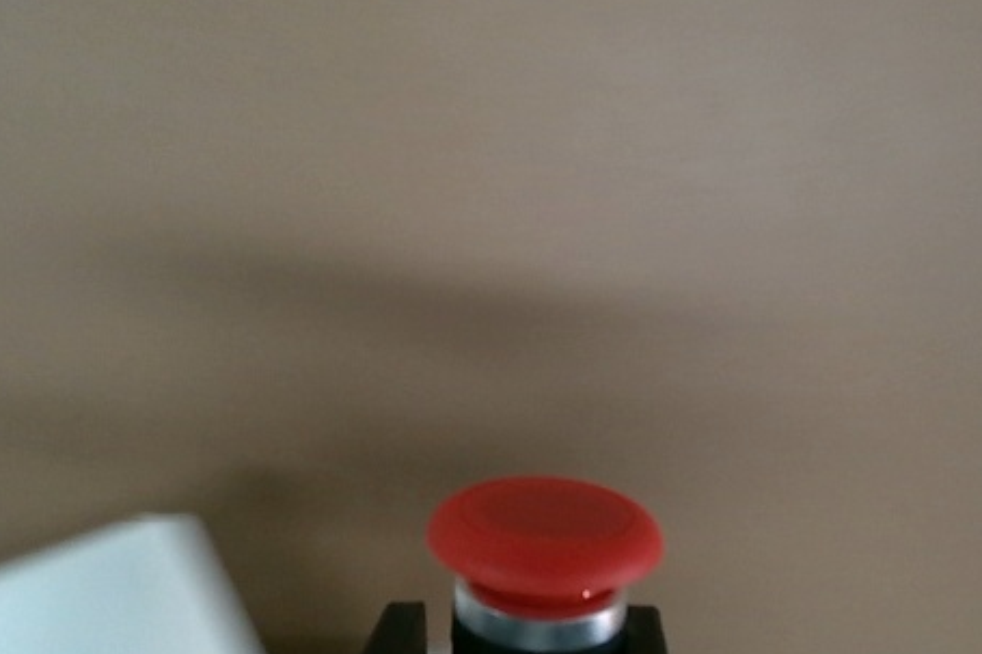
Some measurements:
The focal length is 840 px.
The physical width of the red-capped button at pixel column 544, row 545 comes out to 1.5 inches.
